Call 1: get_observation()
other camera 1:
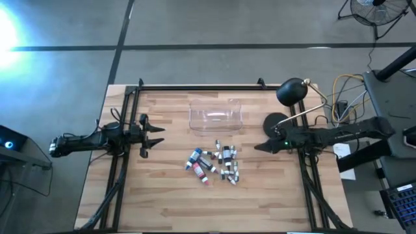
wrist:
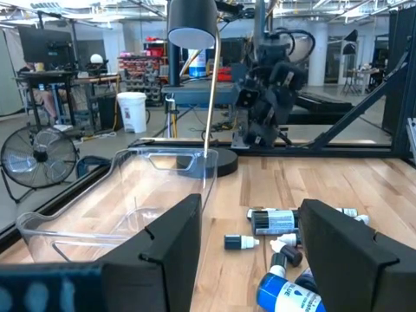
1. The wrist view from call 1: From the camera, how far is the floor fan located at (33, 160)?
2.65m
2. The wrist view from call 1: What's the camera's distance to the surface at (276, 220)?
0.40m
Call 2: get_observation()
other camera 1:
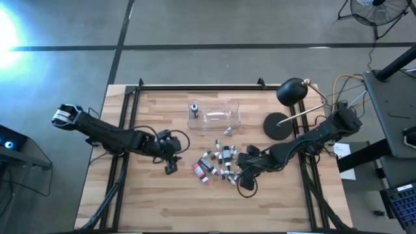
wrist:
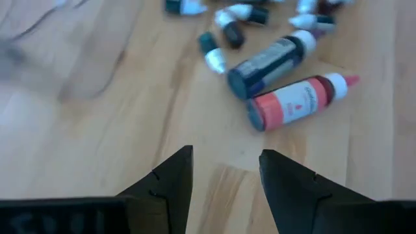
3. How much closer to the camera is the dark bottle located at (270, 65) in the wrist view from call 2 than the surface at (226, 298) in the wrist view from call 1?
0.11m
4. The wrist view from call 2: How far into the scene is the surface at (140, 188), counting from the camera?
0.06m
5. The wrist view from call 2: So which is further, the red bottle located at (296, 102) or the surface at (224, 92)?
The surface at (224, 92)
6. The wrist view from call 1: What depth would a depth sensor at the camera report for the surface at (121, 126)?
4.17m
